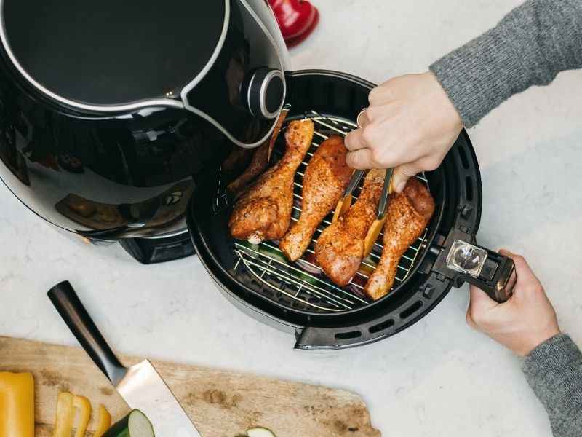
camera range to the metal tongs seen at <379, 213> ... 85 cm
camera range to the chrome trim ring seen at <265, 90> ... 71 cm
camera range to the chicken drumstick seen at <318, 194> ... 88 cm
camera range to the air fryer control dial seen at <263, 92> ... 71 cm
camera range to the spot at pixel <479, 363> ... 93 cm
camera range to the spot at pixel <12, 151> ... 71 cm
